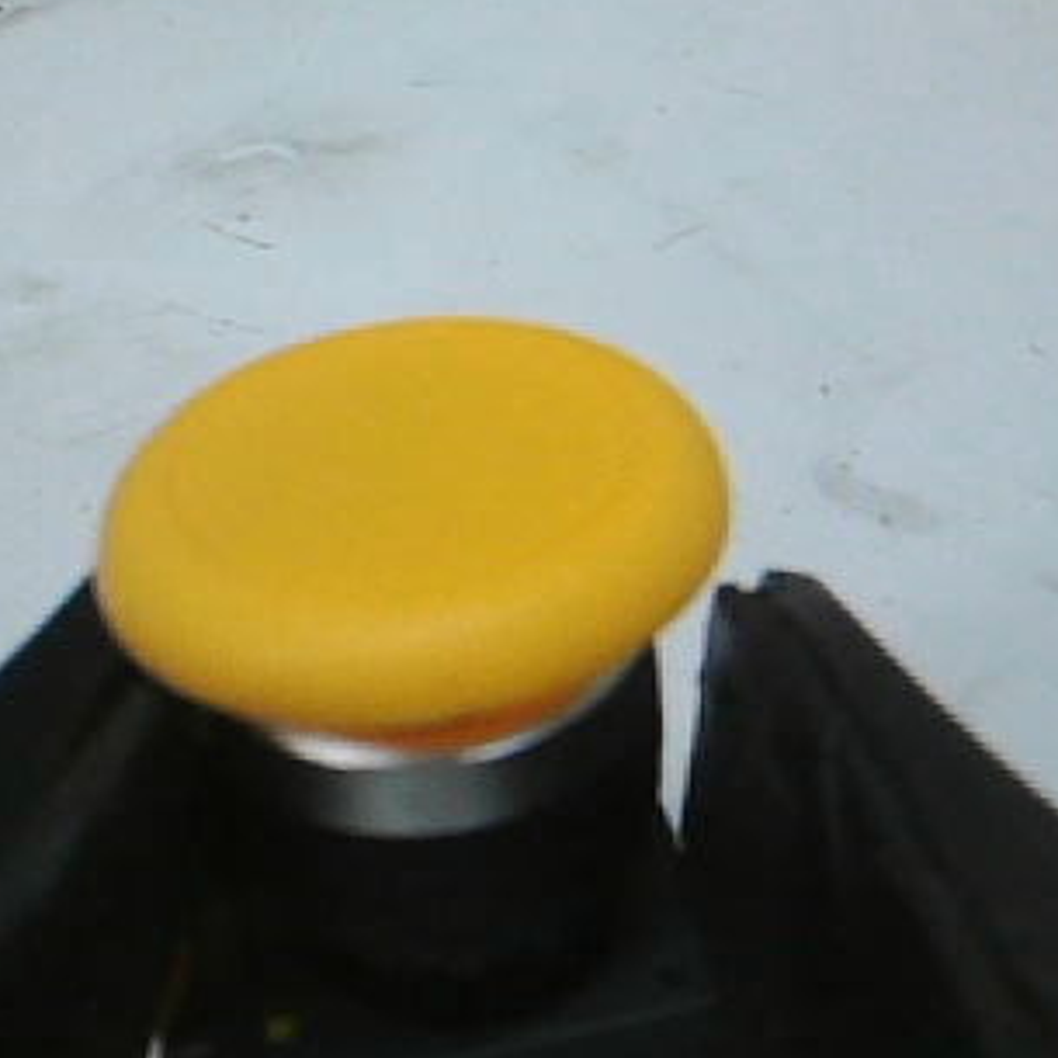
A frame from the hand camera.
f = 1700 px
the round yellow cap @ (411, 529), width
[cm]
3.6 centimeters
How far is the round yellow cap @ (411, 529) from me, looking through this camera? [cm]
9.8 centimeters
